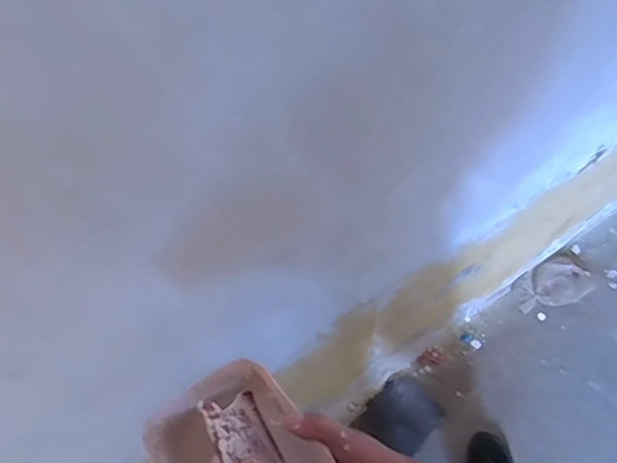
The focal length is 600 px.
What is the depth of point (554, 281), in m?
1.662
